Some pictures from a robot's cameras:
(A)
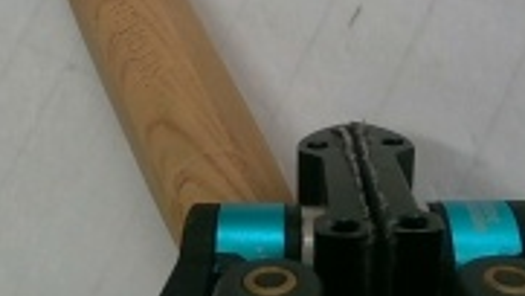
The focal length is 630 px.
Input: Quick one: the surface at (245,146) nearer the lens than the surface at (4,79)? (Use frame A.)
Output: Yes
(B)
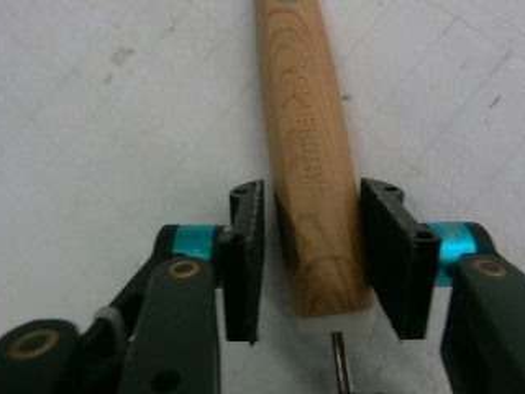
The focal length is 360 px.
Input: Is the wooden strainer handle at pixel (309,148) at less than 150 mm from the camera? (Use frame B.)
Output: Yes
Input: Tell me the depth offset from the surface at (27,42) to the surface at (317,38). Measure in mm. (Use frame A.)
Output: -36 mm
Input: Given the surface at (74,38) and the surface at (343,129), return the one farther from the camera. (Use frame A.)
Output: The surface at (74,38)
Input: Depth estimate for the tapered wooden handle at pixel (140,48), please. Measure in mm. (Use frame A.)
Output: 133 mm
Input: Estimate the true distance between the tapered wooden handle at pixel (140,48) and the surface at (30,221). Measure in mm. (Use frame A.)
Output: 47 mm
